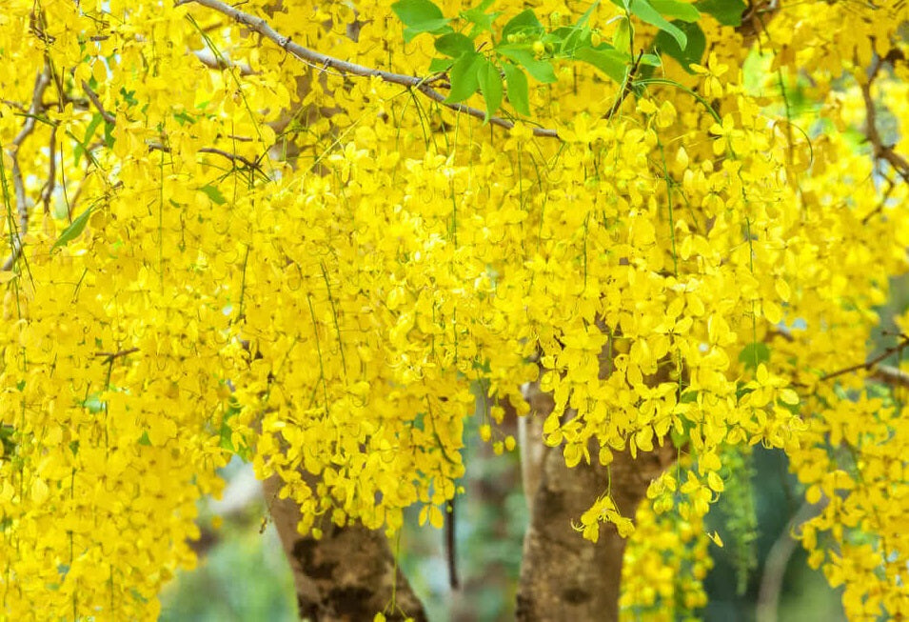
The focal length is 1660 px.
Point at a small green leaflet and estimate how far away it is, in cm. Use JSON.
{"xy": [490, 88], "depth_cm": 154.4}
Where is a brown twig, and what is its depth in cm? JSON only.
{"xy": [215, 152], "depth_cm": 168.6}
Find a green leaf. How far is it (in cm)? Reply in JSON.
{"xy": [529, 62], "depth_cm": 151.7}
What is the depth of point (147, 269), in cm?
161.3
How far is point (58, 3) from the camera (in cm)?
158.4
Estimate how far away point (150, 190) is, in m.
1.571
